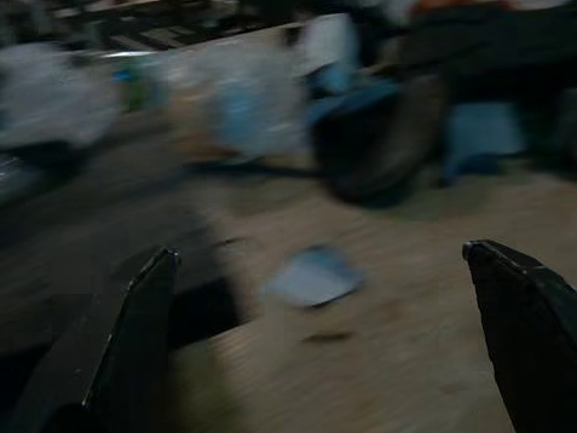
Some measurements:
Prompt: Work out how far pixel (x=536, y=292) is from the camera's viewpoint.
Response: About 83 millimeters

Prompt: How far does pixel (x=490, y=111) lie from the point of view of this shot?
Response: About 338 millimeters

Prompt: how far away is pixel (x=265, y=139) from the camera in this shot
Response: About 334 millimeters

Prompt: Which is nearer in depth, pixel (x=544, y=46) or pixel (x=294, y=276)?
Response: Pixel (x=294, y=276)

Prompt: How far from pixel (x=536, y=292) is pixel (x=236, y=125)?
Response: About 264 millimeters

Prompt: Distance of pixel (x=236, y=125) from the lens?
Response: About 326 millimeters

